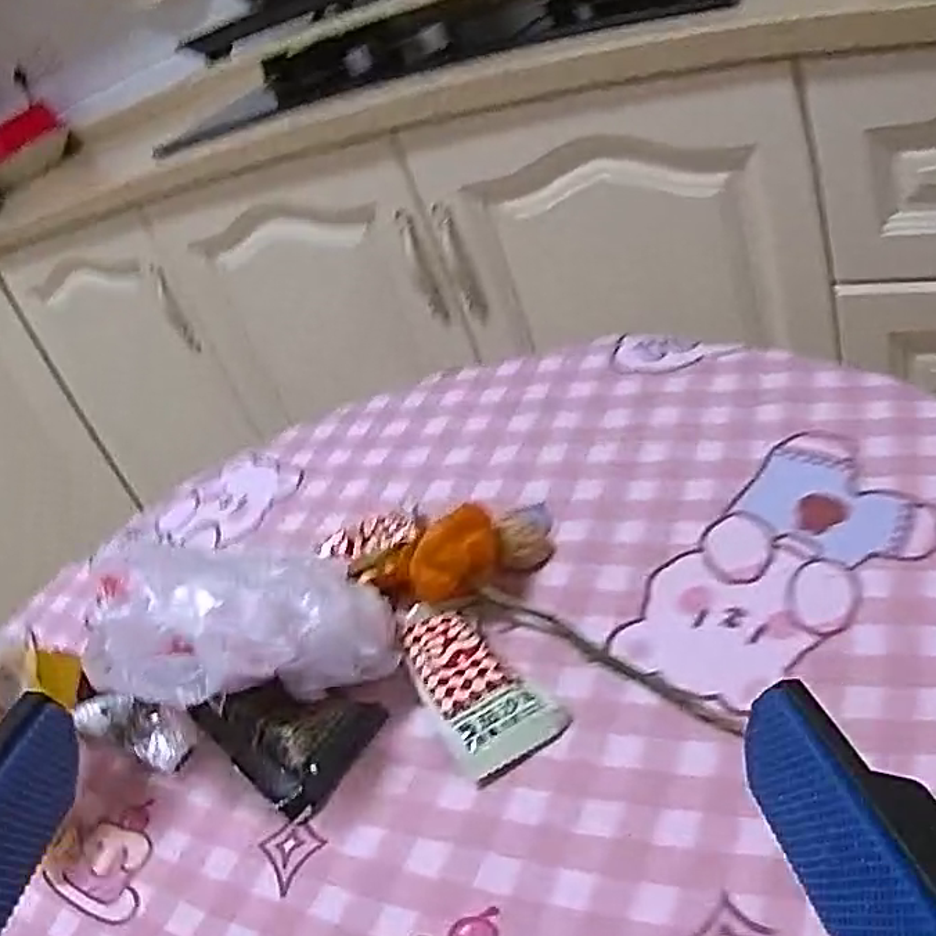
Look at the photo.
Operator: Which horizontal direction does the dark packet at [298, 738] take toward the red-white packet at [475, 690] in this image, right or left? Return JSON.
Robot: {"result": "right"}
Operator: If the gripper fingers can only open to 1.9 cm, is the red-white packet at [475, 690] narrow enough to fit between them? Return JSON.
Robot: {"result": false}
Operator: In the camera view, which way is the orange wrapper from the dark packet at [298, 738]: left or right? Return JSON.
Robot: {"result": "right"}
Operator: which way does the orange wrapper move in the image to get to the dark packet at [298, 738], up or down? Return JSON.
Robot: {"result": "down"}
